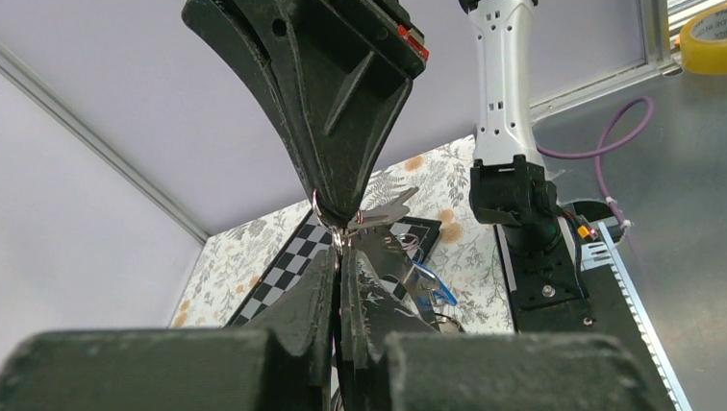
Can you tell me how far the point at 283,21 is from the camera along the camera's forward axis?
0.165 meters

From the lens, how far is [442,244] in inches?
25.32

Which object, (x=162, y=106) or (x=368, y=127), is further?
(x=162, y=106)

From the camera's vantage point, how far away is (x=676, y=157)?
0.541 m

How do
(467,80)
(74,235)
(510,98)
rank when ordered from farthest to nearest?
(74,235) → (467,80) → (510,98)

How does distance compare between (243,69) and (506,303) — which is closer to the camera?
(243,69)

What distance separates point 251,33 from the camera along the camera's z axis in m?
0.178

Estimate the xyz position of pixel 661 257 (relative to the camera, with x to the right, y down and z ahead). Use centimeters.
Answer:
(33.0, 5.8, 46.5)

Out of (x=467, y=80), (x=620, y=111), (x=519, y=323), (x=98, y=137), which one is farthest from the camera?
(x=98, y=137)

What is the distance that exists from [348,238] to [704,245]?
1.563 ft

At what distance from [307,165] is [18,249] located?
2.625 ft

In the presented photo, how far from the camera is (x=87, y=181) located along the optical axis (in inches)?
33.36

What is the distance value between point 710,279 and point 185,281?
969 mm

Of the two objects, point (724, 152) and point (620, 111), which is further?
point (620, 111)

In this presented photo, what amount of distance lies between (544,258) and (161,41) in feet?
2.382

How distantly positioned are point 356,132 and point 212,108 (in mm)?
727

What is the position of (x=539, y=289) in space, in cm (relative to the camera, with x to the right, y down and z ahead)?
(21.2, 10.1, 50.1)

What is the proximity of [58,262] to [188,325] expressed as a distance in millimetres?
272

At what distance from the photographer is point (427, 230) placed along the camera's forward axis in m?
0.653

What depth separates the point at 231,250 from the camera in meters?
0.962

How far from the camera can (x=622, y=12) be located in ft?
2.118

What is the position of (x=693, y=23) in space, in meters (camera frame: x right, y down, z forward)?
(0.486, -0.268, 0.620)

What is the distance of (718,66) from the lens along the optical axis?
1.935 feet
